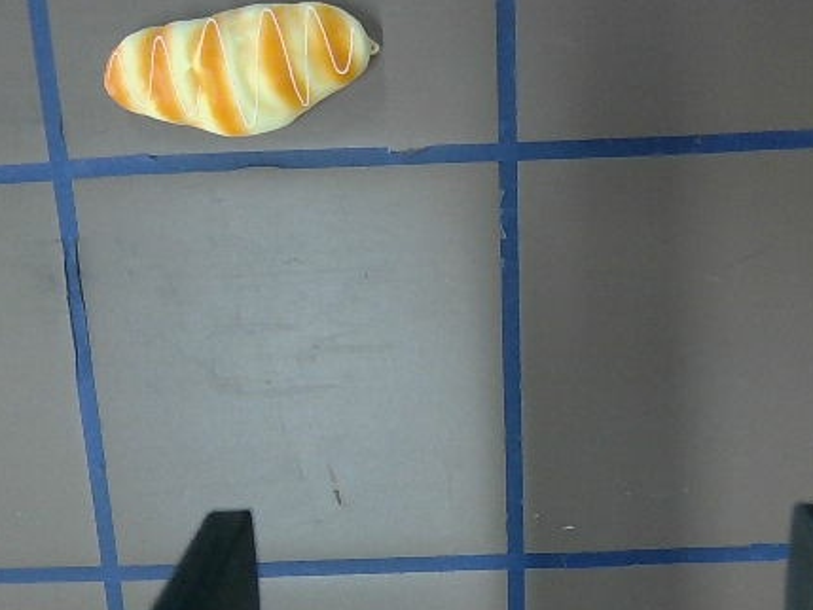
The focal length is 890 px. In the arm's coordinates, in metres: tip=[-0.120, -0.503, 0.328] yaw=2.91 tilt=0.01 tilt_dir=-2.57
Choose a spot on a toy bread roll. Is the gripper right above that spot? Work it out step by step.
Toy bread roll: pixel (245, 71)
Spot straight below the gripper: (490, 261)
Offset right in the image ≈ -0.118 m
Offset up in the image ≈ 0.101 m
Image right, in the arm's axes = (cos(yaw), sin(yaw)) = (cos(2.91), sin(2.91)) = (-0.973, 0.230)
Image up, in the arm's axes = (-sin(yaw), cos(yaw)) = (-0.230, -0.973)
Move = offset right × image right + offset up × image up = -0.118 × (-0.973, 0.230) + 0.101 × (-0.230, -0.973) = (0.092, -0.125) m
New position = tip + move = (-0.120, -0.503) + (0.092, -0.125) = (-0.028, -0.628) m
Length of the move = √(0.092² + (-0.125)²) = 0.155 m
Lined up (within 0.02 m)? 0.155 ≥ 0.02, so no
